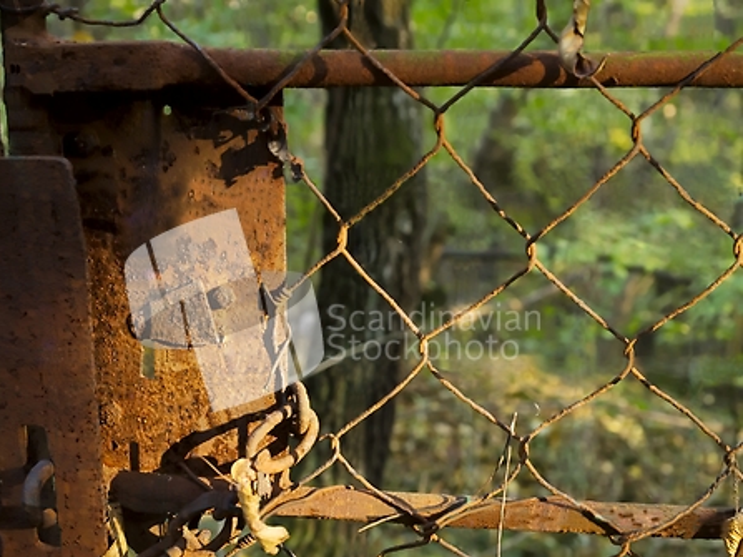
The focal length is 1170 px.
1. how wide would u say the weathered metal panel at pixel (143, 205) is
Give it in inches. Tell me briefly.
About 4.4 inches.
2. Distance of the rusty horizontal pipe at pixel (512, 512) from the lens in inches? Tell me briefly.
I'd say 28.5 inches.
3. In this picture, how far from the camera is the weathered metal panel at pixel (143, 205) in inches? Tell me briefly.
I'd say 26.3 inches.
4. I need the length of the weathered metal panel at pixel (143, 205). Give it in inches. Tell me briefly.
8.5 inches, roughly.
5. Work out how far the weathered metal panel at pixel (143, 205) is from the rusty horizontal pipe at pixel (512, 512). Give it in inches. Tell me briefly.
About 11.5 inches.
